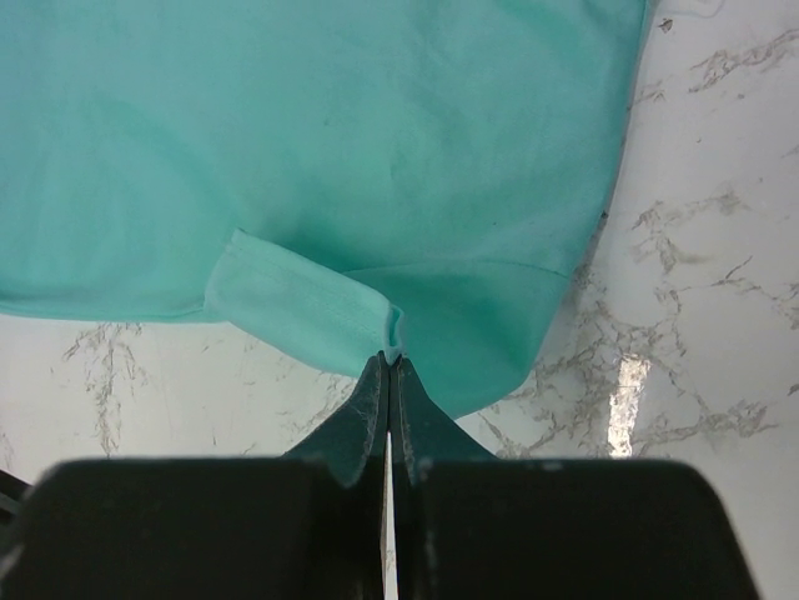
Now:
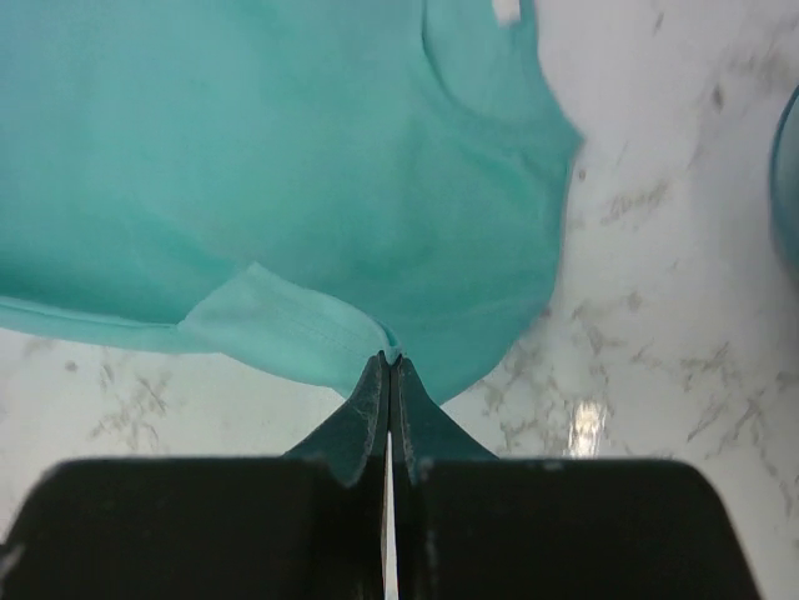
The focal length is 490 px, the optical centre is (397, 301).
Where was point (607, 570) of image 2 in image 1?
on the gripper
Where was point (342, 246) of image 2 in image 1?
[342, 132]
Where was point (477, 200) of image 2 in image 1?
[517, 67]
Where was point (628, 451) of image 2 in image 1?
[700, 401]
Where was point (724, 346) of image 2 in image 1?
out of view
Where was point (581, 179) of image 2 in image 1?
[664, 31]
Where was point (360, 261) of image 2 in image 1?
[363, 151]
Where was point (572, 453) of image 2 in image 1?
[623, 398]
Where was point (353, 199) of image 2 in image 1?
[358, 71]
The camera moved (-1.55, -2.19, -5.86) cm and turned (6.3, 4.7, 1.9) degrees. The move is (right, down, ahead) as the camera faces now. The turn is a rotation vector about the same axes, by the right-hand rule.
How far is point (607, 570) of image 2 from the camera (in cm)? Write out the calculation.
Match in image 1: it moves with the camera, so can't triangulate
Depth ~ 3.0 cm
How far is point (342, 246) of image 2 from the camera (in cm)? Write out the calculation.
Match in image 1: (342, 132)
Lens distortion: small
Corrected for the turn = (342, 132) rotated by (-6.3, -4.7, -1.9) degrees = (299, 191)
Disparity in y = 191 - 246 = -55 px
Pixels from centre = 191 - 301 = -110 px
Depth = (focal length * move down - pixels from centre * move ahead) / disparity = (490 * (-2.19) - (-110) * (-5.86)) / (-55) = (-1073.1 - 644.6) / (-55) = -1717.7 / (-55) = 31.2 cm
